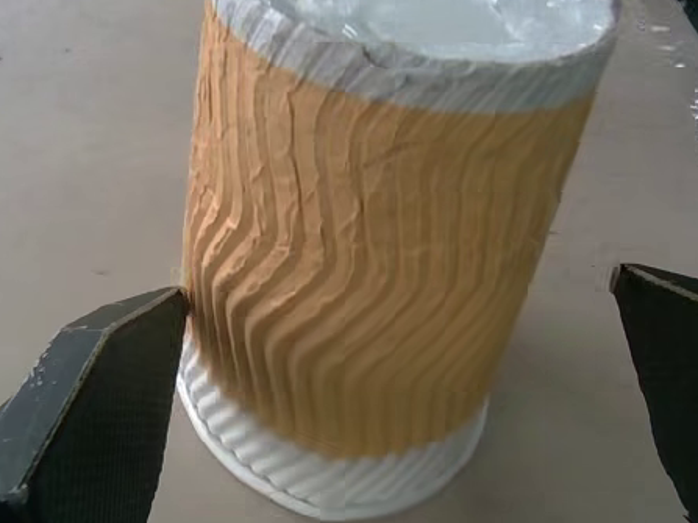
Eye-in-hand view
Q1. depth from camera for the spot at (114, 5)
Give it in mm.
A1. 235

Q2. please estimate depth for the spot at (300, 305)
Give it in mm.
A2. 88

Q3. distance from camera to the spot at (500, 325)? Give it in mm.
A3. 101

Q4. From this vantage point, how far off is the spot at (280, 224)? Give it in mm.
A4. 82

Q5. Where along the depth axis is the spot at (491, 466), counting from the camera? Give it in mm.
A5. 122

Q6. Say how far the spot at (491, 466) is from the spot at (280, 224). Give it in mm.
A6. 71

Q7. Could you tell me how far apart the spot at (547, 220) and the spot at (277, 264) really are? Give it in mm.
A7. 41

